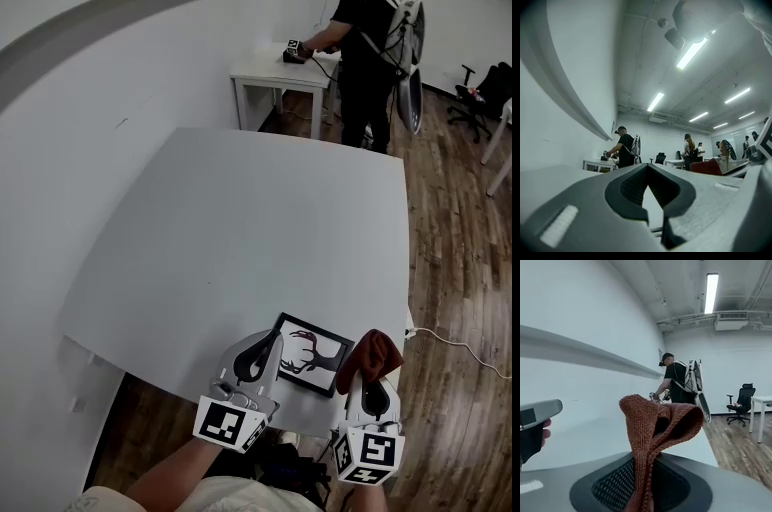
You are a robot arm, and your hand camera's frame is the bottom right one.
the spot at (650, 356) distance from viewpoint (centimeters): 229
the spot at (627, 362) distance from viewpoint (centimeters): 165
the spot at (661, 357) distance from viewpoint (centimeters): 310
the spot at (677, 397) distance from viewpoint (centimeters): 146
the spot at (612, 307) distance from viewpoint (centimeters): 129
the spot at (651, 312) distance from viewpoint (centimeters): 275
